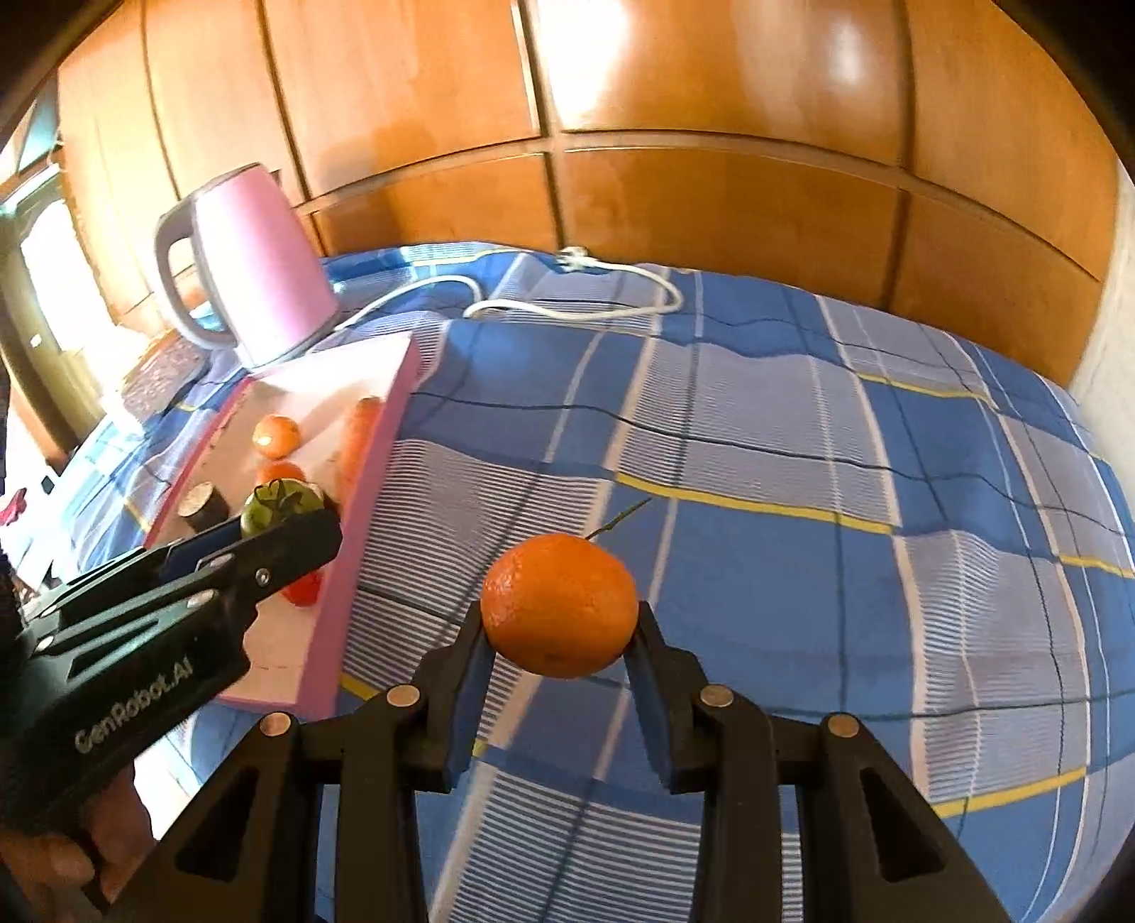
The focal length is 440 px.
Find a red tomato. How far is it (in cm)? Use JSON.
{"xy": [301, 594], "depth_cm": 18.9}
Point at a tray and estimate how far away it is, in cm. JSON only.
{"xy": [293, 645], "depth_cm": 18.3}
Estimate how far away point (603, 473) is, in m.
0.24
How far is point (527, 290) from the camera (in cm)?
41.2
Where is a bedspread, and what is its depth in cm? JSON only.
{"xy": [884, 524], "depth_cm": 19.2}
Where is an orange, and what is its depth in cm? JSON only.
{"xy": [557, 601], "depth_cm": 9.6}
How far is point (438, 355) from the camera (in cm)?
34.7
